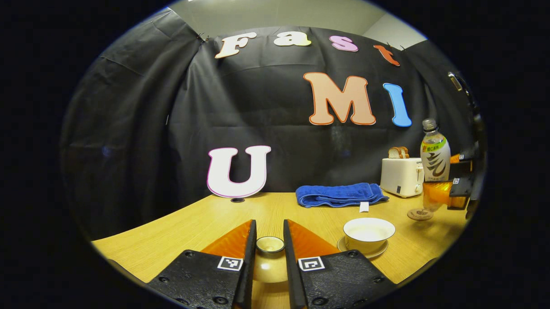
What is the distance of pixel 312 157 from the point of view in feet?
2.375

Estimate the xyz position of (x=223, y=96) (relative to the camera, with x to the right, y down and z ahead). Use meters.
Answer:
(-0.305, -0.394, 0.756)

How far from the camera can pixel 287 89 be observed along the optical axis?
69.4cm

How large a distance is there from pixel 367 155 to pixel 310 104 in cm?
43.2

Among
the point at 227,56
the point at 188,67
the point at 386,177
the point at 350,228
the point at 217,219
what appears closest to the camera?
the point at 350,228

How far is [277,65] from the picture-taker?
689 mm

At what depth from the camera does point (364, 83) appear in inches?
24.33

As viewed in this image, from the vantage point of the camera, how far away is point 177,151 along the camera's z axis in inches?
23.82

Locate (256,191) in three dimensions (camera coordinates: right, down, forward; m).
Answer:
(-0.076, 0.177, 0.589)

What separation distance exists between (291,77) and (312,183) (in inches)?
26.21

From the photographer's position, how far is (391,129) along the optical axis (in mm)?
631

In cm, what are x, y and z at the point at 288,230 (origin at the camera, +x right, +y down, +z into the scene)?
(1.3, 8.0, 11.7)

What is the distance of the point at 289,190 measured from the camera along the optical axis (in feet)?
2.479

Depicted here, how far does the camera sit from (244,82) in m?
0.736

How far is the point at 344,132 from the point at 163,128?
916mm

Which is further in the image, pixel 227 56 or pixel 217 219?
pixel 227 56

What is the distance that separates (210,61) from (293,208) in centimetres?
112.0

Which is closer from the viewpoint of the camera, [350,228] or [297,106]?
[350,228]

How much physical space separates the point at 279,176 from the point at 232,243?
0.675 meters

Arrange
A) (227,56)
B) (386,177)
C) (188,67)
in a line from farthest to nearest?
(227,56) > (188,67) > (386,177)

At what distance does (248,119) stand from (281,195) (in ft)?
1.586

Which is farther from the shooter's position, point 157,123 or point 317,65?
point 317,65

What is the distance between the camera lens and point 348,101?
2.086 ft
